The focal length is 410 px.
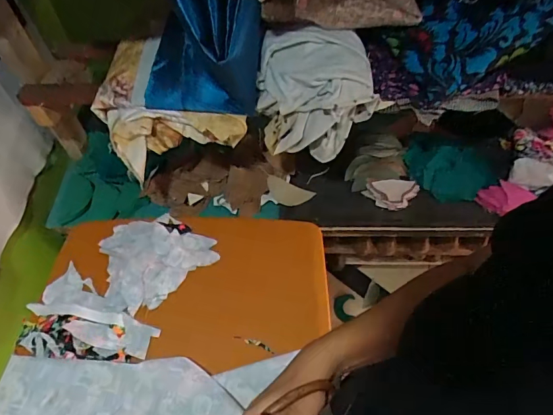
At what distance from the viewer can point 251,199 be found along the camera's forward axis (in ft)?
2.909

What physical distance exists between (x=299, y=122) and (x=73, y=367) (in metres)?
0.501

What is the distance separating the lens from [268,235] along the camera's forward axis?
2.359ft

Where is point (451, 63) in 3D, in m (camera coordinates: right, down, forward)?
(0.271, -0.222, 0.629)

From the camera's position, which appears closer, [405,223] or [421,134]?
[405,223]

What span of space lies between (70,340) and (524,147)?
916mm

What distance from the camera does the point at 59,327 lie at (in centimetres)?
62.6

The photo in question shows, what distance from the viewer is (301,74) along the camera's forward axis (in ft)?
2.072

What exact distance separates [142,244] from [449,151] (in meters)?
0.692

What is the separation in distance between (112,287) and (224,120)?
334 mm

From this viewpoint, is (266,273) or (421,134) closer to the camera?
(266,273)

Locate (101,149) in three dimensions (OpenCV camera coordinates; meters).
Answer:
(-0.404, -0.134, 0.934)

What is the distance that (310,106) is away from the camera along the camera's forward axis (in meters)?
0.650

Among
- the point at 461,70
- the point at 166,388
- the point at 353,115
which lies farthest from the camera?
the point at 353,115

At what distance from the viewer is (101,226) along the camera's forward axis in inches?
29.99

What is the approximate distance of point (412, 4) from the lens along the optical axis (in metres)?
0.648

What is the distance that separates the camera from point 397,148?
905mm

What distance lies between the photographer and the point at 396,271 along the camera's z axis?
140.2cm

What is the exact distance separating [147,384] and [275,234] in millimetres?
309

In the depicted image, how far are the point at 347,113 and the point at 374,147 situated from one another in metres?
0.239

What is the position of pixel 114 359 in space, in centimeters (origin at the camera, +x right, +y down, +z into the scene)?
(-24.2, 22.7, 60.8)

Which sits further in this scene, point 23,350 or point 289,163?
point 289,163

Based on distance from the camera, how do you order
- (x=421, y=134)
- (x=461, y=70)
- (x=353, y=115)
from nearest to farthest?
(x=461, y=70) → (x=353, y=115) → (x=421, y=134)
